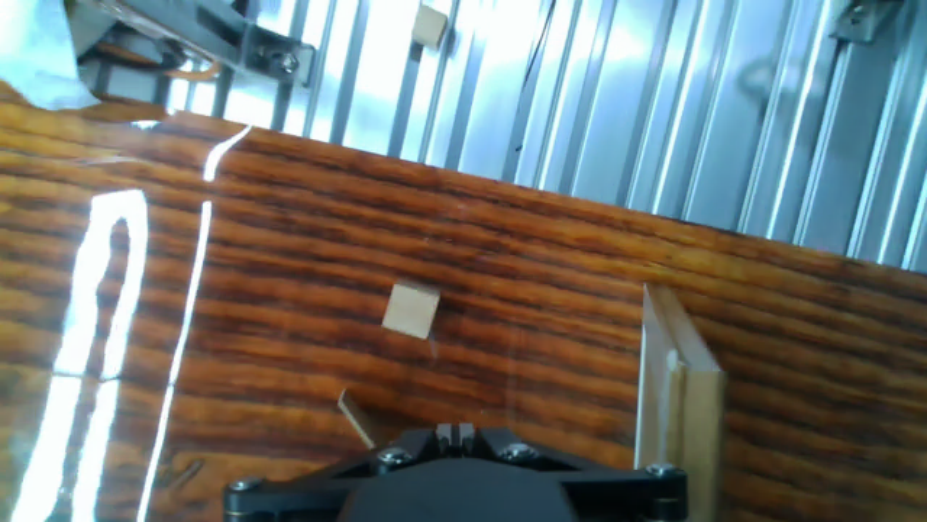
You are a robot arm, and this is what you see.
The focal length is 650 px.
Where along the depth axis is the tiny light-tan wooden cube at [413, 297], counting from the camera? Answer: 41.8 centimeters
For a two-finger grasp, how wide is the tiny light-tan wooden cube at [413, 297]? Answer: 3.1 centimeters
